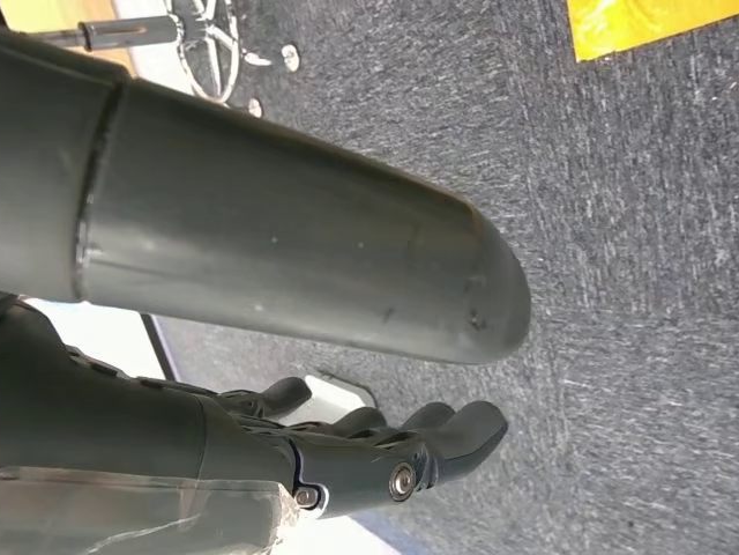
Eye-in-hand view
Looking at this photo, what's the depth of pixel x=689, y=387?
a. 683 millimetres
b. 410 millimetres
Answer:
a.
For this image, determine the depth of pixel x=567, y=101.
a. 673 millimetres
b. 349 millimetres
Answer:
a.
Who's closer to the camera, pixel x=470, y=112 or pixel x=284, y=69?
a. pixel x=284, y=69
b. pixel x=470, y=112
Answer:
b.
